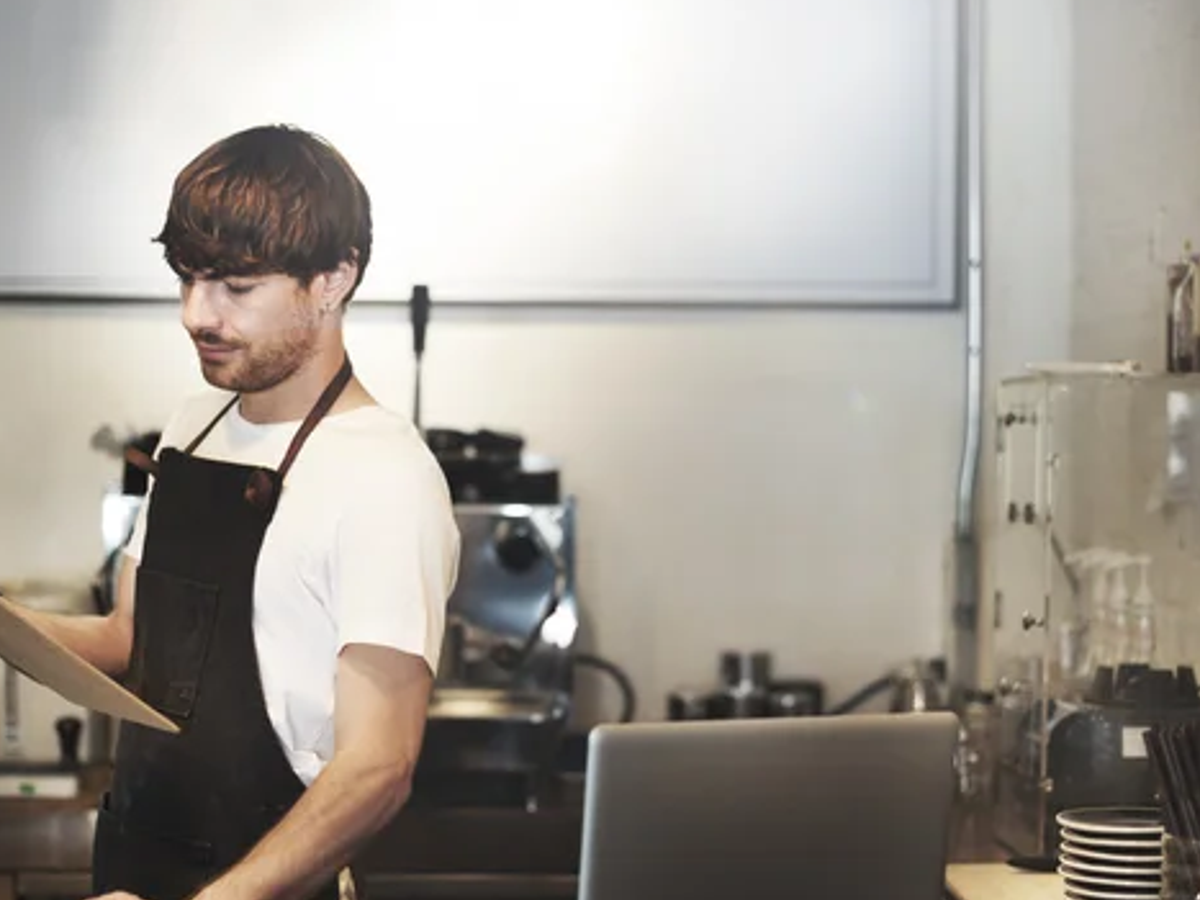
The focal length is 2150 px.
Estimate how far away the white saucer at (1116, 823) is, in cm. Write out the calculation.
Edge pixels: (1056, 823), (1162, 823)
Real size ≈ 11.4 cm
Apparent size = 1162 - 1056 = 106 px
Depth = focal length × real size / apparent size = 2150 × 11.4 / 106 = 231.2 cm
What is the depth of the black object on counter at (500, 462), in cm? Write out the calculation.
Edge pixels: (440, 467), (557, 469)
Real size ≈ 21.6 cm
Apparent size = √((557 - 440)² + (469 - 467)²) = 117 px
Depth = focal length × real size / apparent size = 2150 × 21.6 / 117 = 396.9 cm
